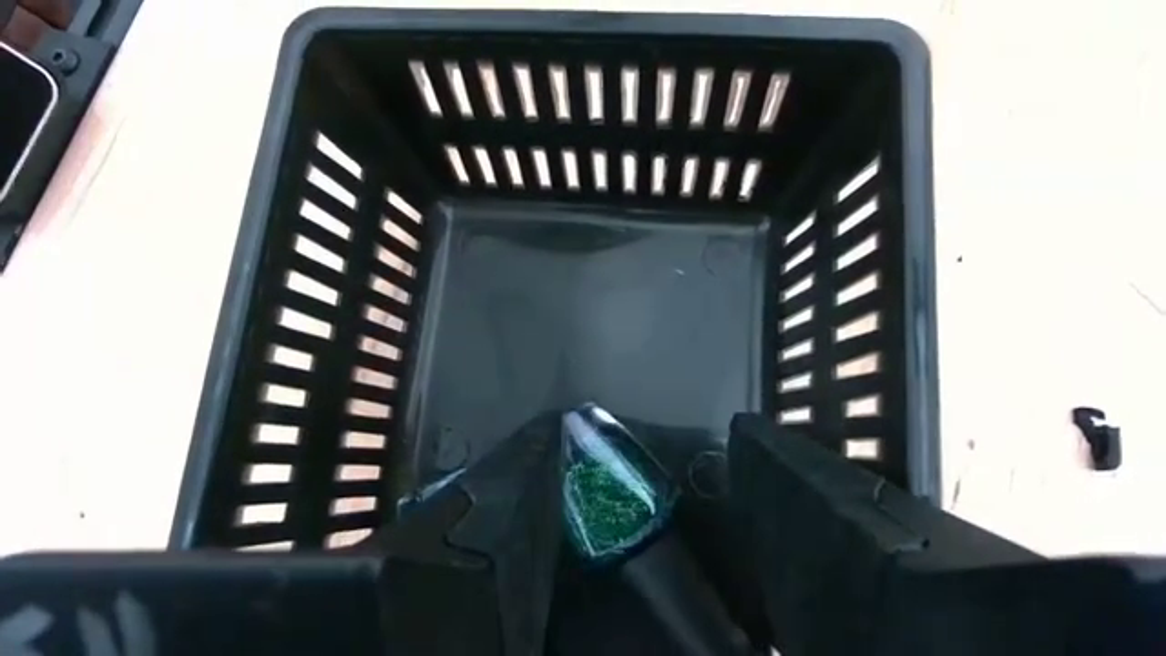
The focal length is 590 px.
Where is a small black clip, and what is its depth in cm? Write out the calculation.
Position in the image: (1094, 438)
Opposite edges: (1089, 407), (1113, 470)
Apparent size = √((1113 − 1089)² + (470 − 407)²) = 67 px
True size ≈ 1.4 cm
Depth = focal length × true size / apparent size = 590 × 1.4 / 67 = 12.3 cm
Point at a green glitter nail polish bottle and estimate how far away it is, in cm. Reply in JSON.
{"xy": [611, 491], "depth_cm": 12.2}
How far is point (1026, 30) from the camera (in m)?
0.153
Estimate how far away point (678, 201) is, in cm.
14.3
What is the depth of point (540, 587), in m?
0.084
